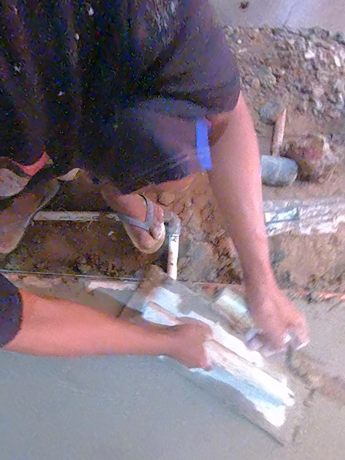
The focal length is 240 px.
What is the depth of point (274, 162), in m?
0.632
